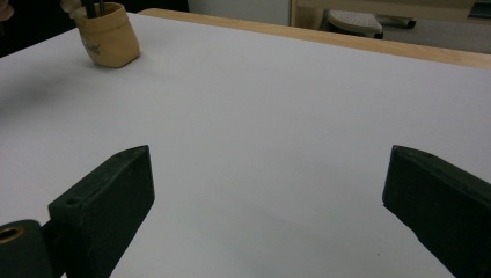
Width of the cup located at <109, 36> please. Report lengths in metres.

around 0.073 metres

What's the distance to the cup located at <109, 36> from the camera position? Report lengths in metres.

around 0.367 metres

